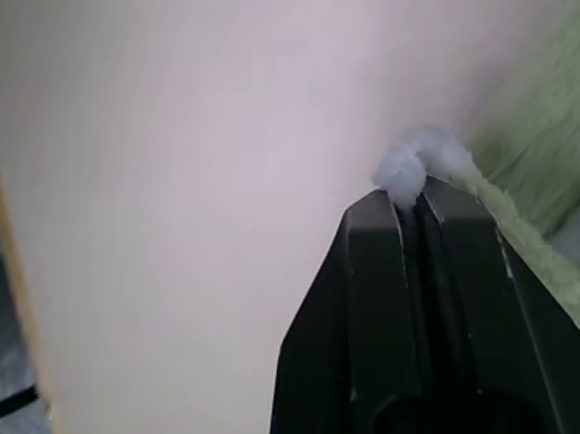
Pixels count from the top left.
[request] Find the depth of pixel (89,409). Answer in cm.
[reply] 15.6 centimeters
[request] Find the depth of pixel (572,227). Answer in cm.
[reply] 11.3 centimeters
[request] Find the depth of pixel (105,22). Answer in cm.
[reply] 15.7 centimeters
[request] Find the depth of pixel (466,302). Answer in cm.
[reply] 6.5 centimeters
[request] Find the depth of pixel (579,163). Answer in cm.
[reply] 11.5 centimeters
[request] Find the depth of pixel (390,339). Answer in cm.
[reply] 6.2 centimeters
